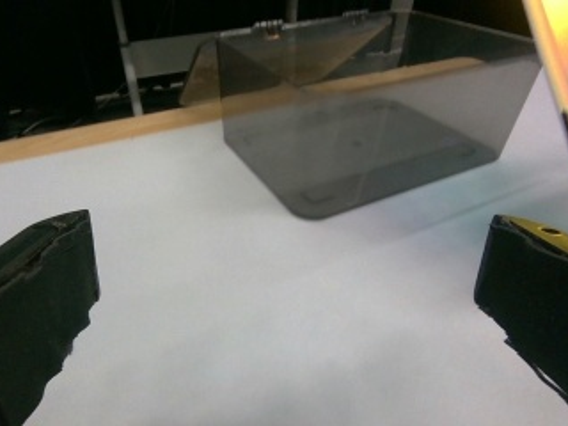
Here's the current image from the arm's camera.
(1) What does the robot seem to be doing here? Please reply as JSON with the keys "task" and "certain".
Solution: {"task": "possibly approaching or working with a see-through grey container", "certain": false}
(2) Range to the spot at pixel (435, 18)?
Solution: 40.0 cm
(3) What is the distance between the camera and the box at pixel (370, 125)?
Solution: 26.5 cm
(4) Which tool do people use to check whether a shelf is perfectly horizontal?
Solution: A spirit level
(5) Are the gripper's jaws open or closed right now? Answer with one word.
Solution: Open
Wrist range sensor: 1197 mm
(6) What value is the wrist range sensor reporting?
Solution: 1197 mm
(7) how far away is the spot at pixel (496, 240) from the camera in this shot
Solution: 8.0 cm
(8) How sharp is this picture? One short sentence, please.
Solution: The picture is somewhat soft and grainy, with little fine detail.
